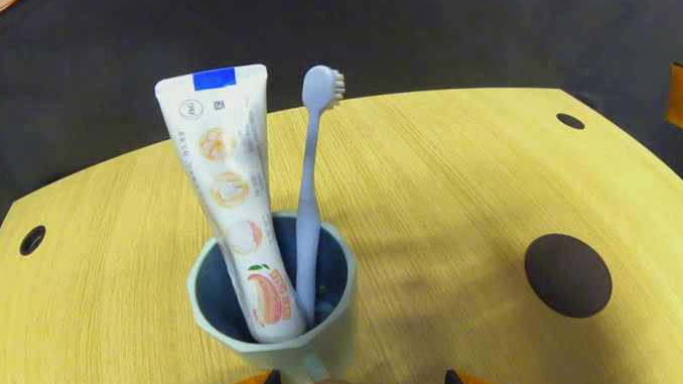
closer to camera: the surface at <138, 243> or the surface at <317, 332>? surface at <317, 332>
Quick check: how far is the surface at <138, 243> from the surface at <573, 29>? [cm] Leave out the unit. 79.6
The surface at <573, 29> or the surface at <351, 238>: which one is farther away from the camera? surface at <573, 29>
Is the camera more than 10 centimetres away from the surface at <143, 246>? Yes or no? yes
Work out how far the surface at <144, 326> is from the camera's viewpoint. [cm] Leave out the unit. 22.0
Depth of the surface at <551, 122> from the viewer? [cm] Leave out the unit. 47.7
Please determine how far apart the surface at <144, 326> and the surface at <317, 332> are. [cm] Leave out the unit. 19.9
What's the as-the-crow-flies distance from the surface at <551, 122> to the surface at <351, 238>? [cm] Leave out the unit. 45.4
